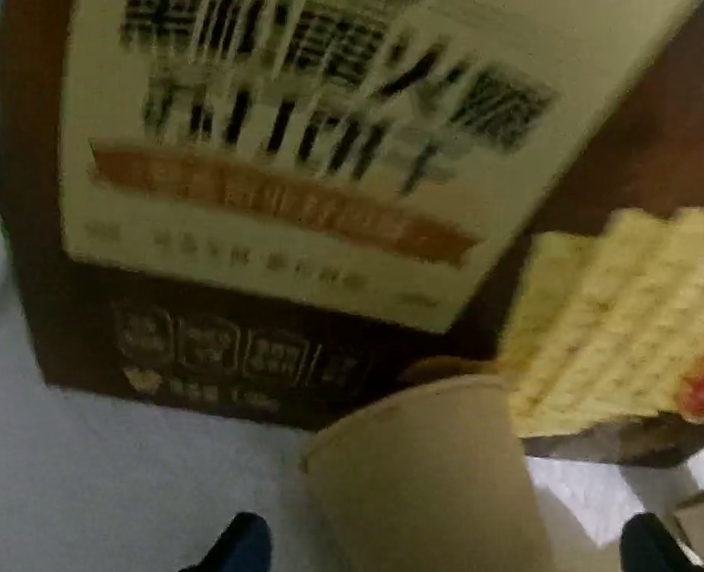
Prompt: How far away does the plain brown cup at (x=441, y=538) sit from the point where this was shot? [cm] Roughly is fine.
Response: 10 cm

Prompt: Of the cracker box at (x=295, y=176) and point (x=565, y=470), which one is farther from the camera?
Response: point (x=565, y=470)

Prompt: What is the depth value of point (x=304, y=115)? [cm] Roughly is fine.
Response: 9 cm

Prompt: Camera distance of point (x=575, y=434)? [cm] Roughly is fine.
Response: 19 cm

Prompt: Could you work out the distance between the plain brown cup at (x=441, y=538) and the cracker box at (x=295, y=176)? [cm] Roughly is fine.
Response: 10 cm

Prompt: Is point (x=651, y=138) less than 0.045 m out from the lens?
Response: no

